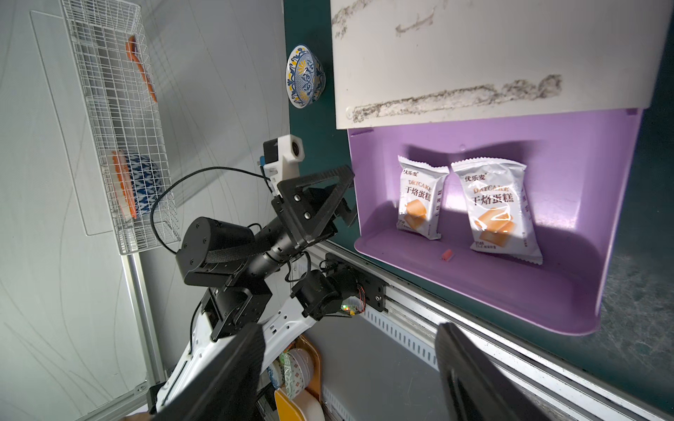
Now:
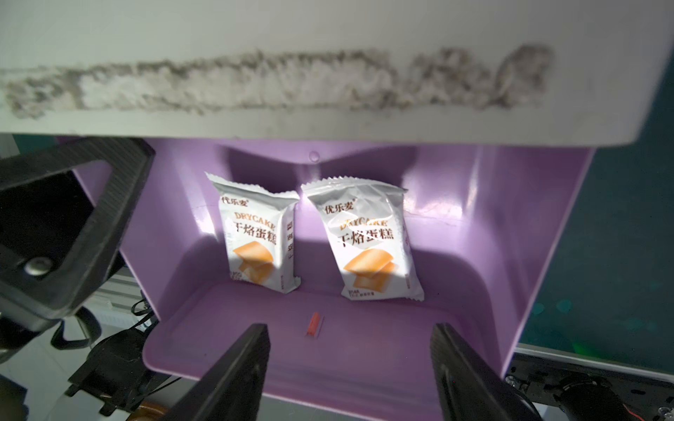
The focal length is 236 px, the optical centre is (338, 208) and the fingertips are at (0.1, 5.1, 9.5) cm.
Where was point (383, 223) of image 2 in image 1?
[505, 189]
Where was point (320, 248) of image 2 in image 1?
[459, 216]
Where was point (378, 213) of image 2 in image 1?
[503, 182]
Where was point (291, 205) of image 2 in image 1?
[443, 177]
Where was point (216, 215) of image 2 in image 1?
[397, 186]
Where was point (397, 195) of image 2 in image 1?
[518, 169]
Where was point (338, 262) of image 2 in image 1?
[471, 222]
